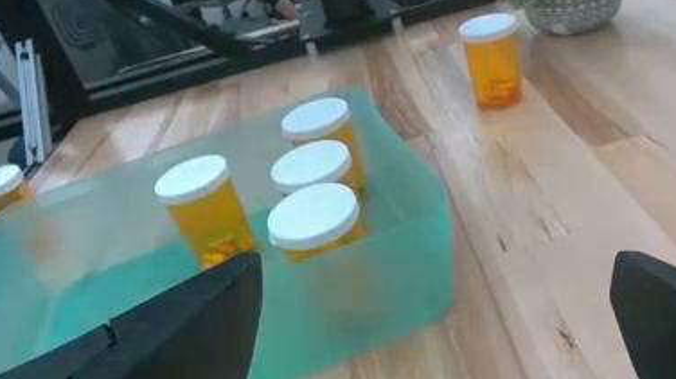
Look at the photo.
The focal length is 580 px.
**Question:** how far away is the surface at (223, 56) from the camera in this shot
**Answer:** Maybe 73.6 centimetres.

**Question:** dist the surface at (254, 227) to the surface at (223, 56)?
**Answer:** 38.7 centimetres

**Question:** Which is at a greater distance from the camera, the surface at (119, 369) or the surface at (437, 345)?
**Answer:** It would be the surface at (437, 345).

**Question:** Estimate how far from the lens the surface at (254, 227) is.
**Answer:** Close to 41.1 centimetres.

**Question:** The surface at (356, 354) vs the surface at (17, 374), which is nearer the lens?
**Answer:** Closer: the surface at (17, 374)

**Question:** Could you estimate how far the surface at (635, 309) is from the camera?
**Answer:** Depth: 9.4 centimetres.

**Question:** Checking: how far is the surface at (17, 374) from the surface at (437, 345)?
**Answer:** Close to 23.6 centimetres.

